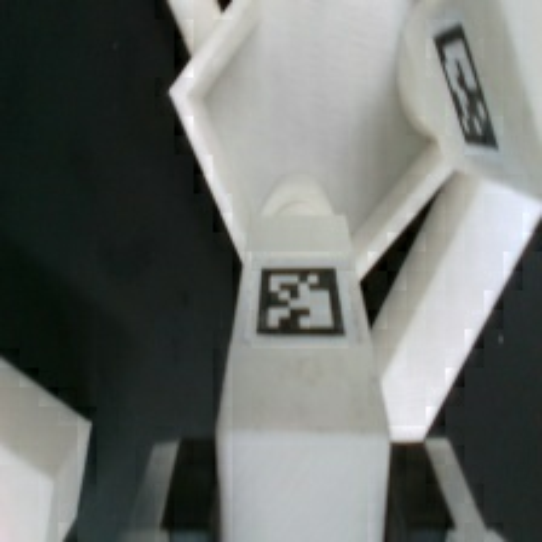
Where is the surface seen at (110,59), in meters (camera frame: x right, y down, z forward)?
(-0.069, -0.049, 0.160)

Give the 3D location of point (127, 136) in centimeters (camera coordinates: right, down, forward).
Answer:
(-6.3, -3.1, 16.3)

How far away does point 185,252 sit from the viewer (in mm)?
167

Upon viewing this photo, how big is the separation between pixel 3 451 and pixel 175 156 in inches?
3.74

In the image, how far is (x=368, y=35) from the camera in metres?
0.150

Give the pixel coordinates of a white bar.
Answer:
[301, 364]

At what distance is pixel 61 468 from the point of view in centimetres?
15.9

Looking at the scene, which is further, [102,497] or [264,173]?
[102,497]

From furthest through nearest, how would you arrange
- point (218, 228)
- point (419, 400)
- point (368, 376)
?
point (218, 228) → point (419, 400) → point (368, 376)

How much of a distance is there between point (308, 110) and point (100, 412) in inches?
4.84

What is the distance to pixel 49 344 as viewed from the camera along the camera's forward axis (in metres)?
0.177

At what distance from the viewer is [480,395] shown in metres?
0.165

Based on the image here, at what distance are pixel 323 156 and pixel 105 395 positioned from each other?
11.7 centimetres

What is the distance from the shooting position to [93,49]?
0.160m

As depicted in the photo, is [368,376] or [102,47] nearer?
[368,376]

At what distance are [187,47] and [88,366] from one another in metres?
0.094

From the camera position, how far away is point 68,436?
0.558ft

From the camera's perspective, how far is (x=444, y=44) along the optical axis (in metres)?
0.103
